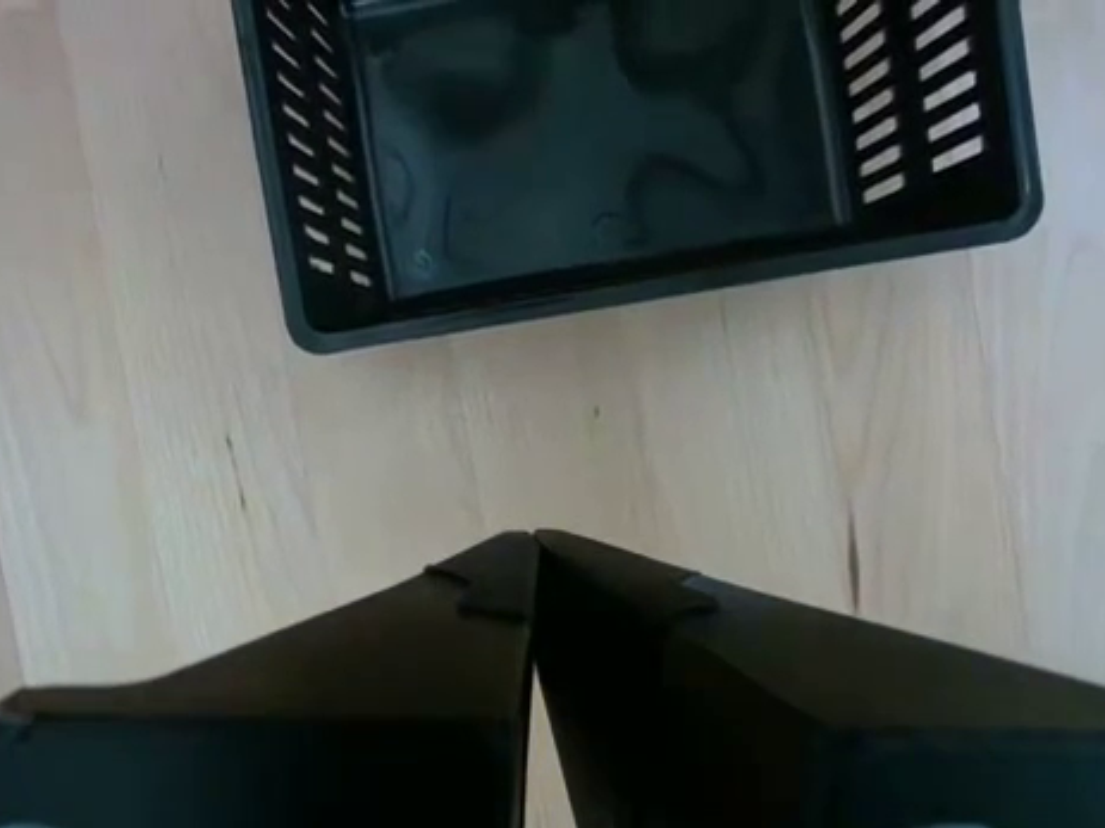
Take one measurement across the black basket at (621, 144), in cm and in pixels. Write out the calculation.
Actual span: about 15.3 cm
Edges: (261, 179), (1027, 91)
Span in the image = sqrt((1027 - 261)^2 + (179 - 91)^2) = 771 px
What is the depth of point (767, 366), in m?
0.210
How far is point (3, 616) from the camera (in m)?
0.224
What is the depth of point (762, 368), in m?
0.210
